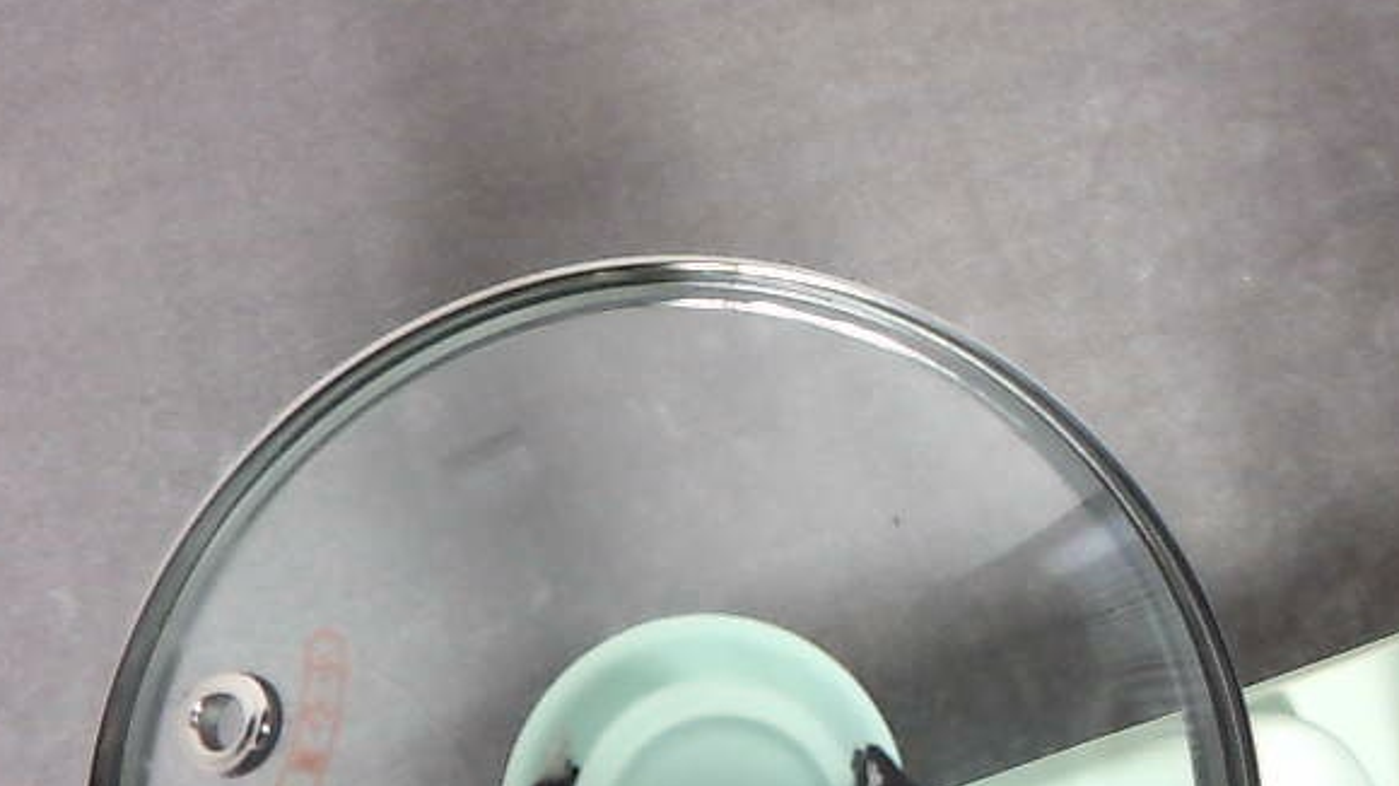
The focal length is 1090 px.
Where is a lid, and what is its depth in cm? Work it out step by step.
Location: (305, 779)
Endpoints: (113, 686), (1217, 639)
Size in pixels = sqrt((1217 - 113)**2 + (686 - 639)**2) = 1105 px
Actual size ~ 15.3 cm
Distance from the camera = focal length * actual size / size in pixels = 1090 * 15.3 / 1105 = 15.1 cm
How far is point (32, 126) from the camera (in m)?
0.38
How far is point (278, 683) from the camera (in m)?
0.15
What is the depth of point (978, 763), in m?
0.35
